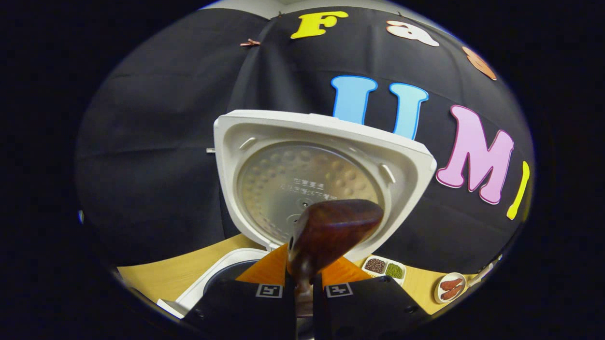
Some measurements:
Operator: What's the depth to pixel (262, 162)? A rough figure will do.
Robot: 0.16 meters.
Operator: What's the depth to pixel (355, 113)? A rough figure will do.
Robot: 0.45 meters.
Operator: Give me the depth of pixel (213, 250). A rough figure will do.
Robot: 0.34 meters.
